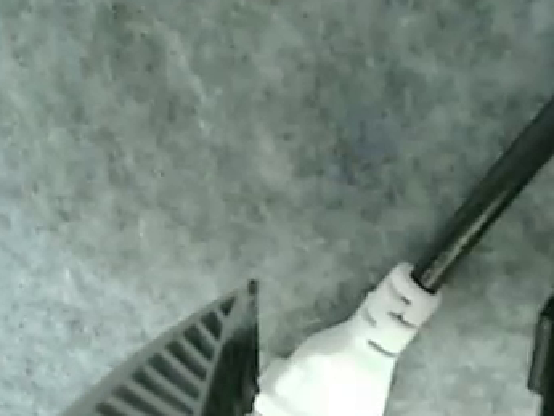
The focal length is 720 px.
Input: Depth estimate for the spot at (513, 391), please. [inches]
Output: It's roughly 4.9 in from the lens.
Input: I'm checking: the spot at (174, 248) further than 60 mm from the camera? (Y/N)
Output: Y
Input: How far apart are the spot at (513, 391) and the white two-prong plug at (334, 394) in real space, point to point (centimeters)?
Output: It comes to 3.1 cm.
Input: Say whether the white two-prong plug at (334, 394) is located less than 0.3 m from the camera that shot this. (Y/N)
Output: Y
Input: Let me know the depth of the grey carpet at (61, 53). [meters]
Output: Close to 0.130 m.
